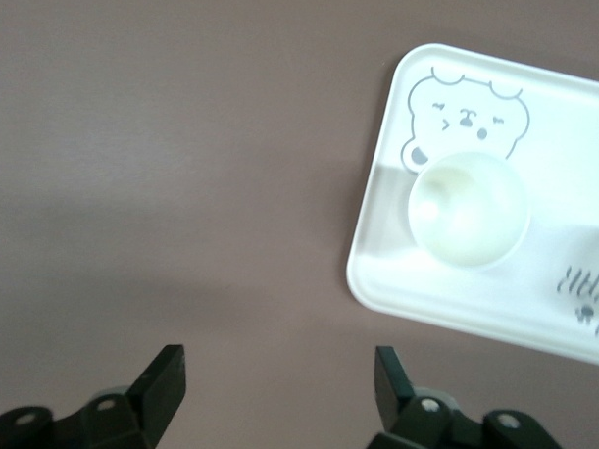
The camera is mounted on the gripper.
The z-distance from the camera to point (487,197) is 12 inches.
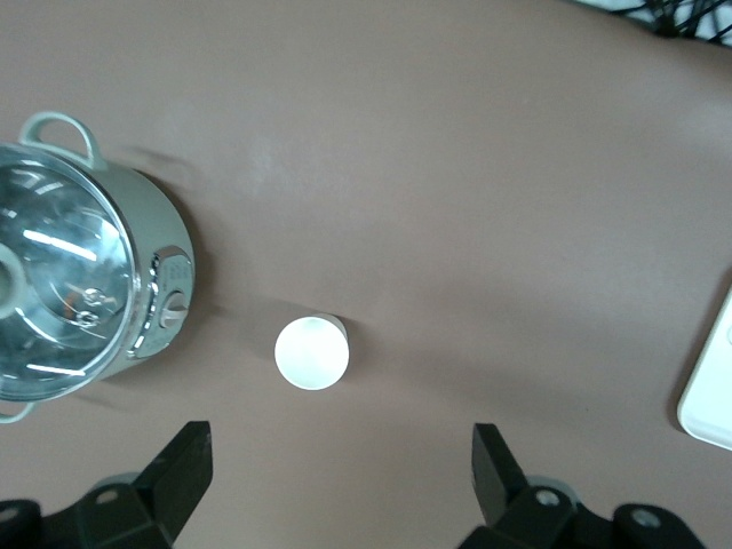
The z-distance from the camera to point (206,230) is 21 inches.
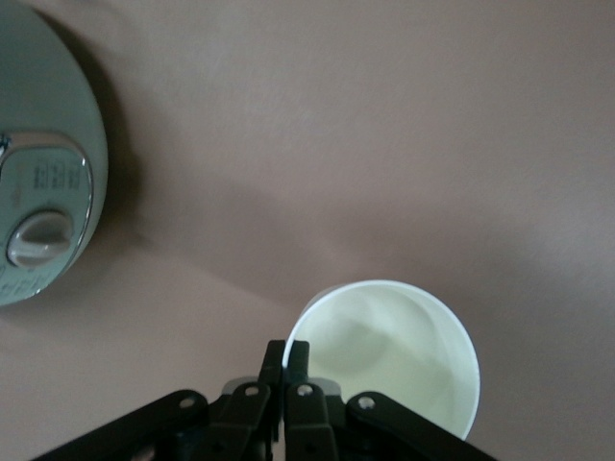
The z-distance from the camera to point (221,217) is 12 inches.
